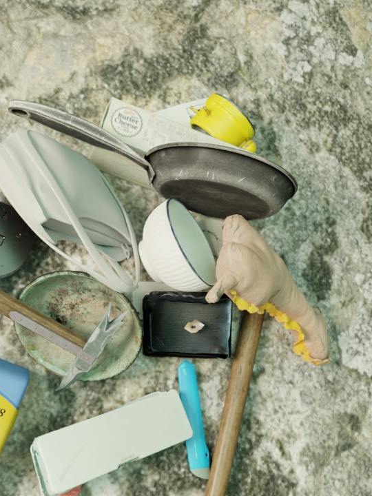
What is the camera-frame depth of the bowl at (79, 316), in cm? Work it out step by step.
Opposite edges: (14, 326), (141, 326)
Physical span parallel to the image plane ≈ 15.4 cm
Span in the image = 141 - 14 = 127 px
Focal length ≈ 630 px
Depth = focal length × physical span / span in the image = 630 × 15.4 / 127 = 76.4 cm
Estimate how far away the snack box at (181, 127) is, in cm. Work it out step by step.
Opposite edges: (90, 156), (256, 149)
Physical span parallel to the image plane ≈ 22.4 cm
Span in the image = √((256 - 90)² + (156 - 149)²) = 166 px
Depth = focal length × physical span / span in the image = 630 × 22.4 / 166 = 85.0 cm
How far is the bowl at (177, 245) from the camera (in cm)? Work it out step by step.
Opposite edges: (176, 200), (176, 290)
Physical span parallel to the image plane ≈ 11.0 cm
Span in the image = 290 - 200 = 90 px
Depth = focal length × physical span / span in the image = 630 × 11.0 / 90 = 77.0 cm
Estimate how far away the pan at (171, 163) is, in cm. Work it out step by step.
Opposite edges: (9, 110), (288, 172)
Physical span parallel to the image plane ≈ 34.2 cm
Span in the image = √((288 - 9)² + (172 - 110)²) = 286 px
Depth = focal length × physical span / span in the image = 630 × 34.2 / 286 = 75.3 cm
